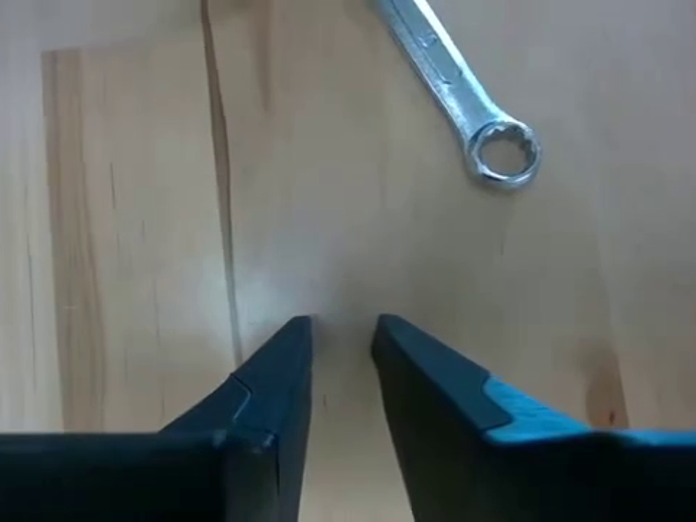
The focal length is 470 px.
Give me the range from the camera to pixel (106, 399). 11.2 centimetres
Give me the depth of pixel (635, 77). 11.6 centimetres
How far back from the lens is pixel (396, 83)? 11.6 centimetres
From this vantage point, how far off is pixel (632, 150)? 11.5 centimetres
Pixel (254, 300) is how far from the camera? 11.3 centimetres
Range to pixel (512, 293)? 11.3 centimetres
